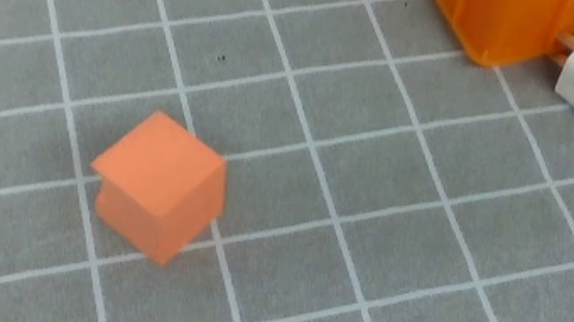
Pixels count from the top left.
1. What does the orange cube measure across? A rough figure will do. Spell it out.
Five centimetres
